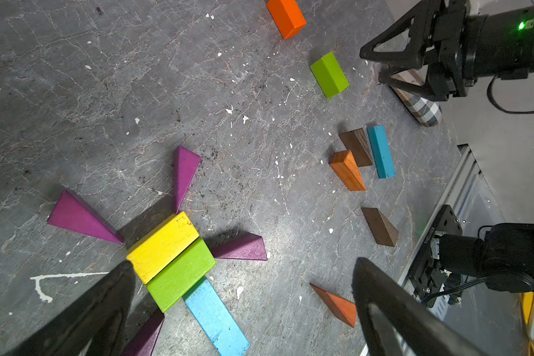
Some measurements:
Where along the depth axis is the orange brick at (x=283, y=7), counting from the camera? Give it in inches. About 12.9 in.
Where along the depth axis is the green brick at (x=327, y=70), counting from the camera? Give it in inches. About 13.6 in.
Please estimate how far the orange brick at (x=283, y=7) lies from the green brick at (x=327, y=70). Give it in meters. About 0.111 m.
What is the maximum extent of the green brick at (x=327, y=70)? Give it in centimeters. About 5.8 cm.
